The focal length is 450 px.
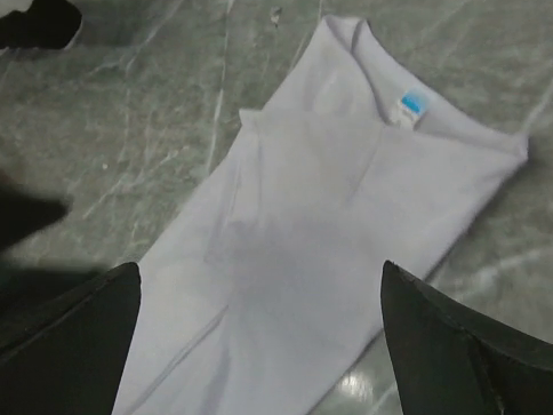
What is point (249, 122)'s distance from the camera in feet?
1.397

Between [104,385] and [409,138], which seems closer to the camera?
[104,385]

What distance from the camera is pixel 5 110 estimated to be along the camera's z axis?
624 mm

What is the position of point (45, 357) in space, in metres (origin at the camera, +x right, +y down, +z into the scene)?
(-0.046, 0.030, 0.087)

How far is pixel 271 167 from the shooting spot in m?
0.409

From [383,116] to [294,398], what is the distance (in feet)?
0.807

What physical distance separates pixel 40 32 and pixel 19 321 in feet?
1.466

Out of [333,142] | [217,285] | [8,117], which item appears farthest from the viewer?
[8,117]

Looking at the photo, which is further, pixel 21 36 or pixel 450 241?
pixel 21 36

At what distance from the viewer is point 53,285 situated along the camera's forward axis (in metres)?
0.213

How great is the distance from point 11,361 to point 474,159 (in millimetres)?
320

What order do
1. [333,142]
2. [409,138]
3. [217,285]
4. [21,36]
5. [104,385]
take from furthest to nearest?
[21,36] > [217,285] > [333,142] > [409,138] > [104,385]

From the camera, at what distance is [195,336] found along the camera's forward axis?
1.396ft

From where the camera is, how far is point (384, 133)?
0.364 metres

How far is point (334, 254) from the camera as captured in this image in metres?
0.372

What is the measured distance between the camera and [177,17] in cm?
48.5

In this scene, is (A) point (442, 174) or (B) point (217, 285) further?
(B) point (217, 285)

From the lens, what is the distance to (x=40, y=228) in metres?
0.290

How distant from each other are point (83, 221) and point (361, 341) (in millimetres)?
349

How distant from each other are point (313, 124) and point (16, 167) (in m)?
0.431

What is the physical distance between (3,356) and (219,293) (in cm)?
34.9

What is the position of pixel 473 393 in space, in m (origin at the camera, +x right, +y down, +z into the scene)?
(0.034, 0.033, 0.077)

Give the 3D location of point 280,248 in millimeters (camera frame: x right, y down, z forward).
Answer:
(3, 36, 396)
